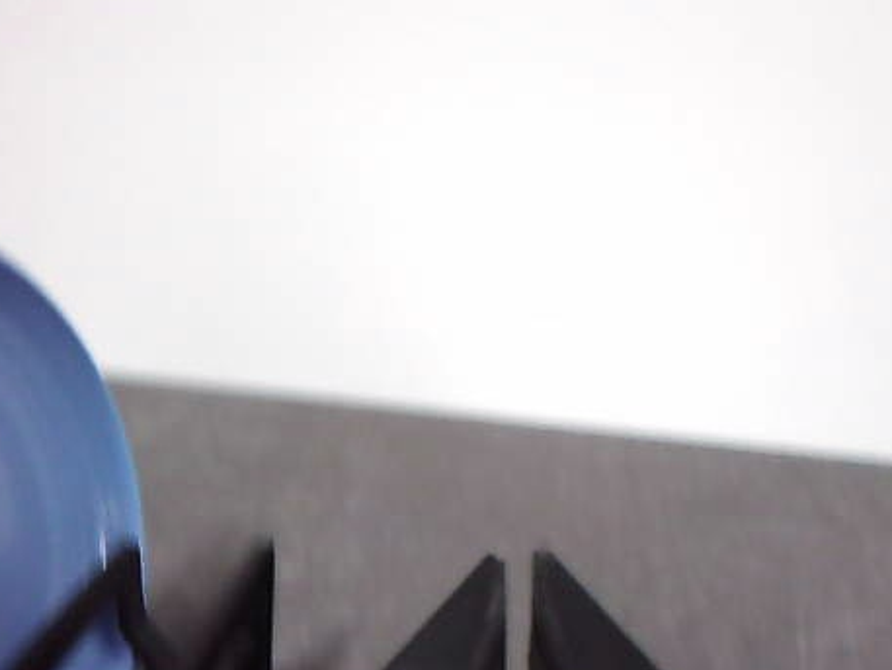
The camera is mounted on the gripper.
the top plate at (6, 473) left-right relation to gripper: Left
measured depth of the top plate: 0.348 m
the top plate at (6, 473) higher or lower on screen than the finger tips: Higher
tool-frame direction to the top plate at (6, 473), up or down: Down
